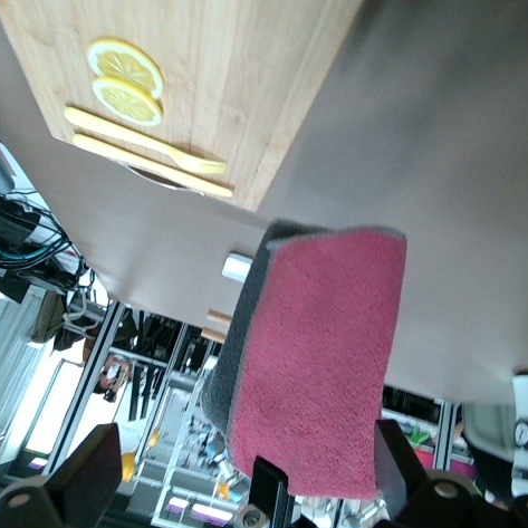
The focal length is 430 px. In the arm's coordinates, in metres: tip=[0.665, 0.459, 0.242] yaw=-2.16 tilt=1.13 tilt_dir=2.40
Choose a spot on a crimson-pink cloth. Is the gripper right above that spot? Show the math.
Crimson-pink cloth: at (306, 408)
Spot straight below the gripper: (378, 1)
Error right in the picture ≈ 0.024 m (as if seen from straight overhead; perspective puts the point's pixel left of the landing spot)
Error up in the picture ≈ -0.102 m
Picture right, in the arm's axes = (cos(yaw), sin(yaw)) = (cos(-2.16), sin(-2.16)) = (-0.556, -0.831)
Picture up, in the arm's axes = (-sin(yaw), cos(yaw)) = (0.831, -0.556)
Move = error right × picture right + error up × picture up = 0.024 × (-0.556, -0.831) + (-0.102) × (0.831, -0.556) = (-0.098, 0.037) m
New position = tip + move = (0.665, 0.459) + (-0.098, 0.037) = (0.567, 0.496) m
Distance to move = √((-0.098)² + 0.037²) = 0.105 m
Lined up (within 0.02 m)? 0.105 ≥ 0.02, so no
